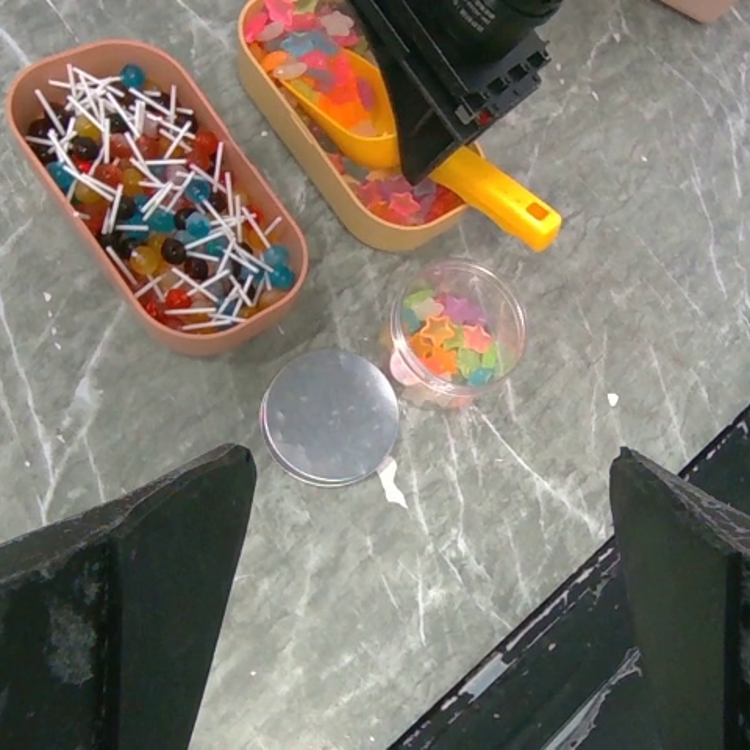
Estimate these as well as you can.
Q: On which side, left or right, of the fingers is the gummy tray at 100,58?
A: left
Q: For the next grasp on the scoop, shift left or shift right?
A: right
Q: Work out how far the gummy tray at 100,58 is from the camera's viewpoint.
A: 0.394 m
Q: find the forward offset of the scoop from the fingertips along the gripper's pointing direction
A: 0.273 m
